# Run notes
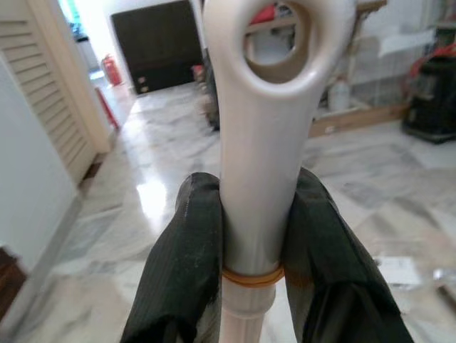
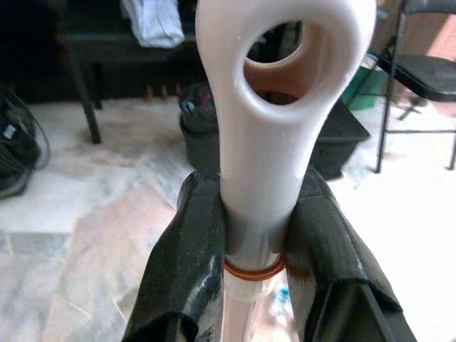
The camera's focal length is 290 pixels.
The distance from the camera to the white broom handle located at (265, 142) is 6 cm.
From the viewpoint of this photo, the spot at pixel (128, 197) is 97 cm away.
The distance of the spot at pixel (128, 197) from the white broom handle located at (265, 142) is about 98 cm.
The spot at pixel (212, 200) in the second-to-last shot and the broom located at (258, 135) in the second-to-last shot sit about 2 cm from each other.
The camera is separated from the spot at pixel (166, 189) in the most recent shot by 101 cm.
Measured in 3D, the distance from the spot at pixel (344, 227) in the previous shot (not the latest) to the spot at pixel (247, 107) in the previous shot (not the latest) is 4 cm.
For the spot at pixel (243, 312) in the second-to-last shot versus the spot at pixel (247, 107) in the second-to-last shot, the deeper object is the spot at pixel (243, 312) in the second-to-last shot.
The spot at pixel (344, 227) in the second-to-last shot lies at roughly 7 cm from the camera.
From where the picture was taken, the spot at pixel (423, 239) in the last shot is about 100 cm away.
